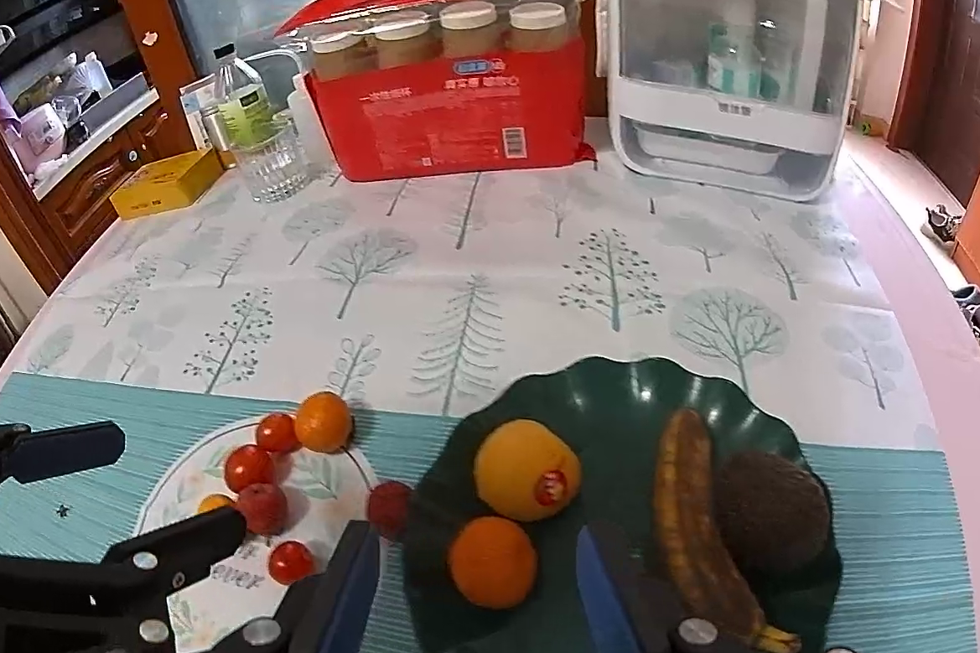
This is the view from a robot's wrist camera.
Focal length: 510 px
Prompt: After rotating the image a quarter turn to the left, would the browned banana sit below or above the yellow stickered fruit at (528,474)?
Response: above

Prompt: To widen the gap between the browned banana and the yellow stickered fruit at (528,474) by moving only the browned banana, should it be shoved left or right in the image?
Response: right

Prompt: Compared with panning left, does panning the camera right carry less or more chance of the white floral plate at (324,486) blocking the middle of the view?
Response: less

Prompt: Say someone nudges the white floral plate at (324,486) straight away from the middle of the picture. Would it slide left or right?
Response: left

